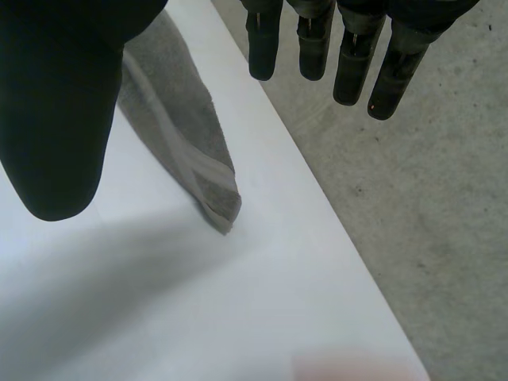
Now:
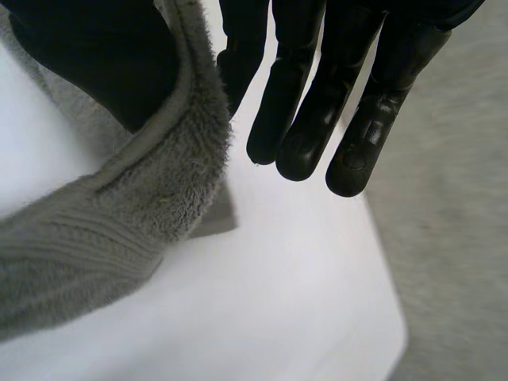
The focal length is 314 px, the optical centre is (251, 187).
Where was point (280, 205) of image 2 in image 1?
[280, 276]
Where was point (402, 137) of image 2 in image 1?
[377, 183]
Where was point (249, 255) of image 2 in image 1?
[261, 339]
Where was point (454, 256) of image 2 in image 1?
[455, 291]
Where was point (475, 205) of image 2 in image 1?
[461, 237]
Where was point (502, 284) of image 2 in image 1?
out of view
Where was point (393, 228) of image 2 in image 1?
[389, 272]
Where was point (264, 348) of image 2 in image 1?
out of view
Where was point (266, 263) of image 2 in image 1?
[279, 343]
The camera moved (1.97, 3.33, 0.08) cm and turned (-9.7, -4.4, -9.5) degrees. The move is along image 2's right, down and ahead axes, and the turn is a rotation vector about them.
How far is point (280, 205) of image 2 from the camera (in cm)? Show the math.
Match in image 1: (280, 276)
Lens distortion: small
Corrected for the turn = (280, 276) rotated by (9.7, 4.4, 9.5) degrees = (293, 227)
Parallax in y = 227 - 205 = 22 px
Pixels from centre = 227 - 187 = 40 px
Depth = (focal length * move down - pixels from centre * move ahead) / parallax = (314 * 3.33 - 40 * 0.08) / 22 = (1045.62 - 3.2) / 22 = 1042.42 / 22 = 47.4 cm
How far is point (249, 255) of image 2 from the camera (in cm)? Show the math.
Match in image 1: (261, 339)
Lens distortion: small
Corrected for the turn = (261, 339) rotated by (9.7, 4.4, 9.5) degrees = (264, 280)
Parallax in y = 280 - 255 = 25 px
Pixels from centre = 280 - 187 = 93 px
Depth = (focal length * move down - pixels from centre * move ahead) / parallax = (314 * 3.33 - 93 * 0.08) / 25 = (1045.62 - 7.44) / 25 = 1038.18 / 25 = 41.5 cm
